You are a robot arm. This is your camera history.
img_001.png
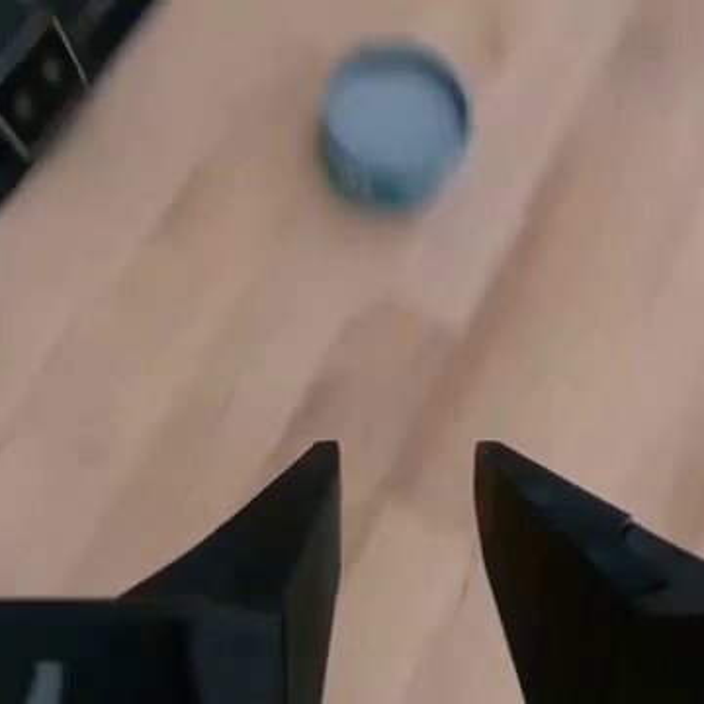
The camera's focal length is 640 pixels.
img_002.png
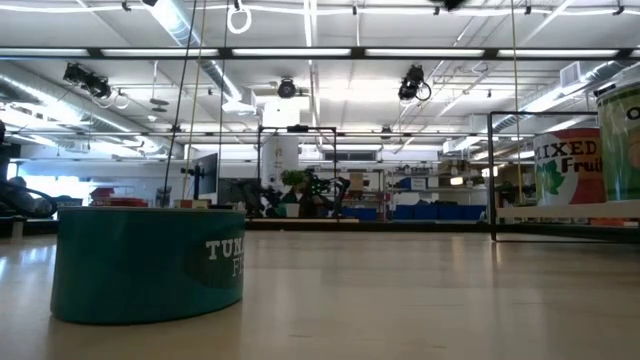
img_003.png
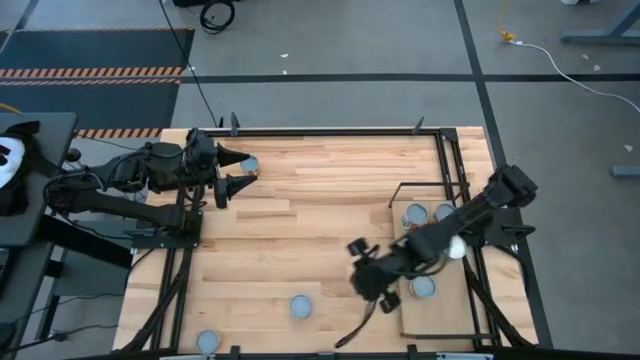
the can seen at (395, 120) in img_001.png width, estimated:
6 centimetres.
